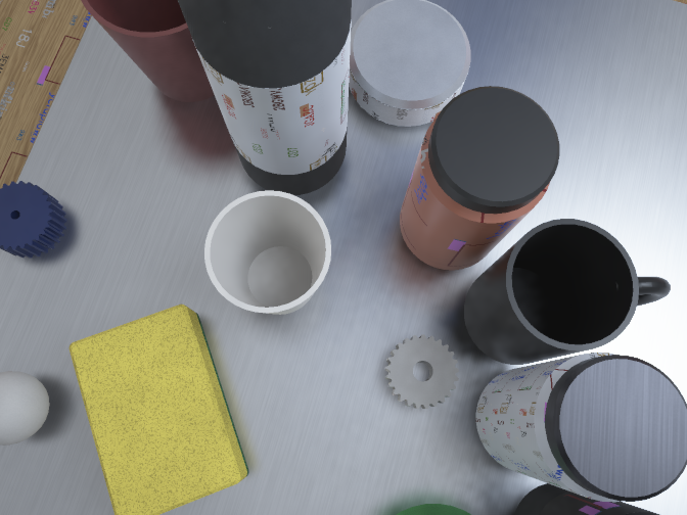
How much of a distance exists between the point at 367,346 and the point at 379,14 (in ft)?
0.740

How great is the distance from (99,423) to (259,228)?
0.475ft

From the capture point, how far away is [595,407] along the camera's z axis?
0.260 meters

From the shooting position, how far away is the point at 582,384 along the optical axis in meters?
0.262

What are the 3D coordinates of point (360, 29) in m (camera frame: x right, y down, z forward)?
(0.012, -0.155, 0.426)

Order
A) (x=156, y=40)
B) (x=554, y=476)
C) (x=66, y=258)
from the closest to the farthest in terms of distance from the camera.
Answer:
(x=554, y=476) → (x=156, y=40) → (x=66, y=258)

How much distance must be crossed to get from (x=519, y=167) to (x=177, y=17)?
0.924 ft

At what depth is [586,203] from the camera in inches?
17.16

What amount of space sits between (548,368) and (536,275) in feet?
0.434

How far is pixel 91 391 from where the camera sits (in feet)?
1.205

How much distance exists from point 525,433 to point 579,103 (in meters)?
0.269

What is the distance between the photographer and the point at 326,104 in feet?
1.070

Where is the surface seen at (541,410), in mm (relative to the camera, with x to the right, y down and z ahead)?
(88, 68, 277)

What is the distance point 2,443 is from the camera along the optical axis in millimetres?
369

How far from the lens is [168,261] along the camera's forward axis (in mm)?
423

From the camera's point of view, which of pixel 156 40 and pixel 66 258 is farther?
pixel 66 258

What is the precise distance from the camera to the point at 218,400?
1.229 ft

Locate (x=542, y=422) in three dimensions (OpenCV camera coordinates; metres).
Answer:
(0.088, 0.073, 0.275)

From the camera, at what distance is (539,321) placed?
412 millimetres

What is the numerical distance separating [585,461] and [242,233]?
22.7 cm

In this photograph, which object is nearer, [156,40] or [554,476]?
[554,476]

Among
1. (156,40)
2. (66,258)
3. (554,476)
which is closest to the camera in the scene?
(554,476)

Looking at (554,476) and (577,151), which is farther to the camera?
(577,151)
